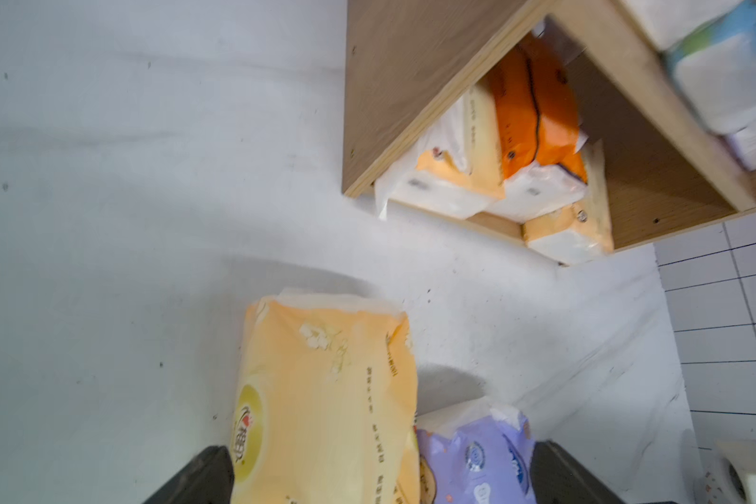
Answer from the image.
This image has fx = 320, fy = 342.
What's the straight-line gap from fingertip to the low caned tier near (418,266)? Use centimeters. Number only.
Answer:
not visible
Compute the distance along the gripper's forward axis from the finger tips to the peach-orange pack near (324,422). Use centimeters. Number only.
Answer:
4.2
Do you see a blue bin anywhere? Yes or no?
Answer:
no
